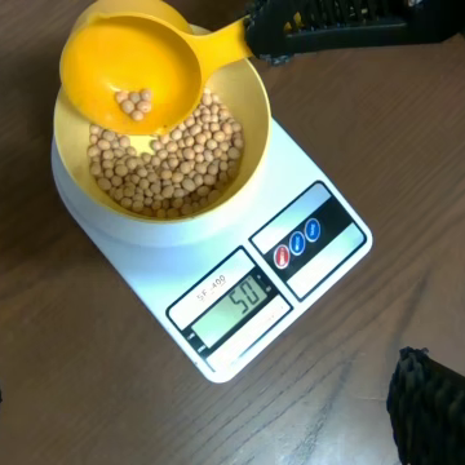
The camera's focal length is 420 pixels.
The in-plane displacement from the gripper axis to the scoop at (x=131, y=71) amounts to 3 centimetres left and 5 centimetres up.
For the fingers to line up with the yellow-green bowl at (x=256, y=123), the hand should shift 4 centimetres right.
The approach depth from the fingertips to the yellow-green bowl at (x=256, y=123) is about 18 centimetres.
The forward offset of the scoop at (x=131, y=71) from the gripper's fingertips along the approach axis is 15 centimetres.
